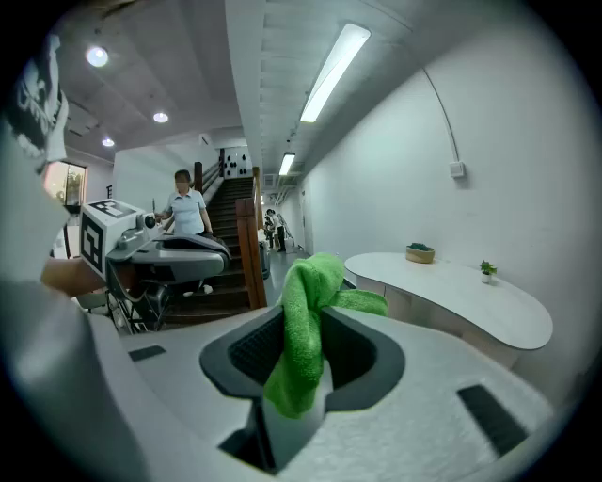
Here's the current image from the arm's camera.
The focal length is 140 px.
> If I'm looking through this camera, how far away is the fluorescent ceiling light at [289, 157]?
99.8 inches
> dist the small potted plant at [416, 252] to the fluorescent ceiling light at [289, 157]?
102.3 inches
